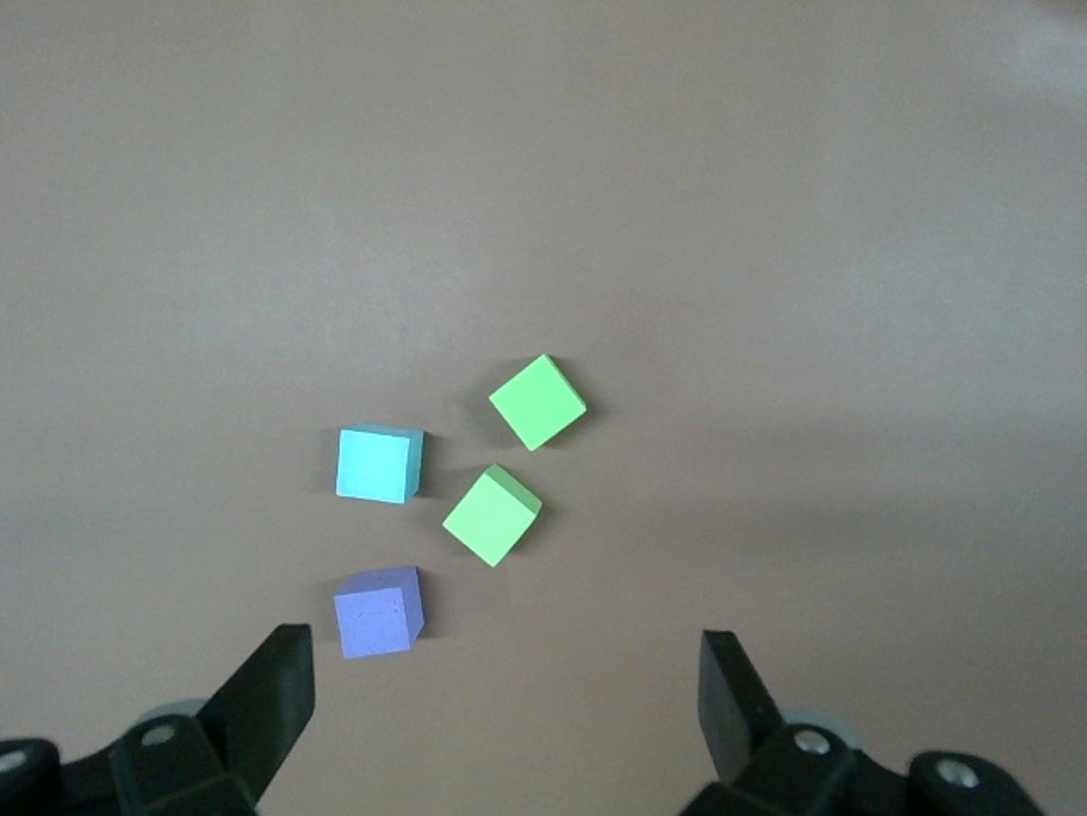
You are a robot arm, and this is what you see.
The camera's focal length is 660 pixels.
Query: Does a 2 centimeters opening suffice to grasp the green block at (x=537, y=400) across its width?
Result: no
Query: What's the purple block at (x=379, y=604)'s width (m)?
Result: 0.072 meters
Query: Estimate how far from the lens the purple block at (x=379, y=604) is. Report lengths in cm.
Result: 58.4 centimeters
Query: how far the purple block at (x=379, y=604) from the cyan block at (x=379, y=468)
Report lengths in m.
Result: 0.123 meters
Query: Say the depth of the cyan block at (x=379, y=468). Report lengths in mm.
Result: 571 millimeters
